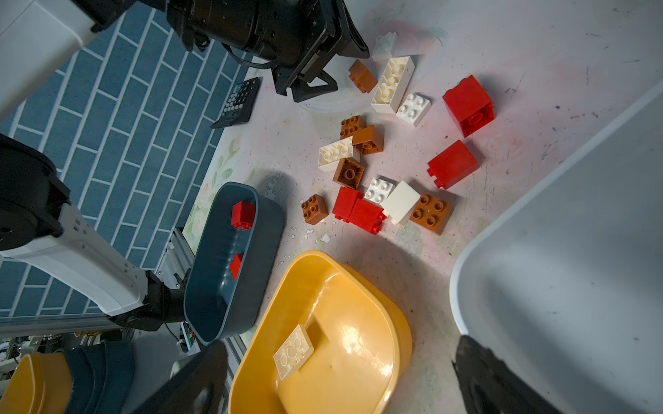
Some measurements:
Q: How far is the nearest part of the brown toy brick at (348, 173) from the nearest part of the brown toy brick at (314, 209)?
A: 1.6 inches
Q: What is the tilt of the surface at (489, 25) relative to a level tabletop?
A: 0 deg
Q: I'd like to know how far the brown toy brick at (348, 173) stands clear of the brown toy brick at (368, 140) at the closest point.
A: 0.7 inches
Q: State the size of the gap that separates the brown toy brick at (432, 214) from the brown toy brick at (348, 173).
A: 3.7 inches
